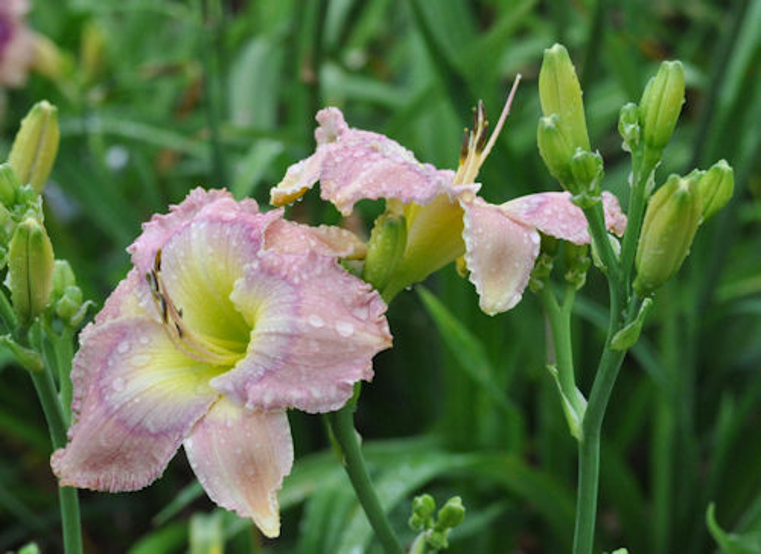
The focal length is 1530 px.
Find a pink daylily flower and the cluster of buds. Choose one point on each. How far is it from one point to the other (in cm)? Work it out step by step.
Pink daylily flower: at (442, 207), depth ≈ 56.3 cm
Cluster of buds: at (566, 130), depth ≈ 55.6 cm
Gap in the image plane ≈ 5.3 cm
Depth gap = 56.3 - 55.6 = 0.7 cm
Distance = √(gap in the image plane² + depth gap²) = √(5.3² + 0.7²) = 5.3 cm
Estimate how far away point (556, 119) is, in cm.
54.3
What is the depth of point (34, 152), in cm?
63.2
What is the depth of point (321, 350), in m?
0.525
